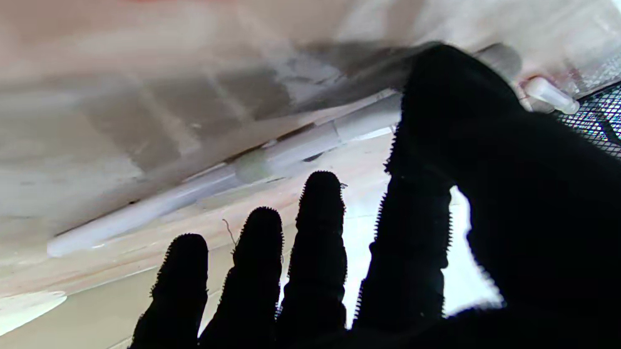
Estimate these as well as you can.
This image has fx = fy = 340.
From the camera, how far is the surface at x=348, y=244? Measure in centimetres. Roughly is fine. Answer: 52cm
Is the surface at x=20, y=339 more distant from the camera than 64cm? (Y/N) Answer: N
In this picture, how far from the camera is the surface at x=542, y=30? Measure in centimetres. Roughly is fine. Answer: 10cm
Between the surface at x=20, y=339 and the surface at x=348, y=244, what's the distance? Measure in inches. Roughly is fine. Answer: 16in
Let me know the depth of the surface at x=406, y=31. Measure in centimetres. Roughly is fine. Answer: 7cm
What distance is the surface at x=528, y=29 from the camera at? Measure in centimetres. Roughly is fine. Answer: 10cm
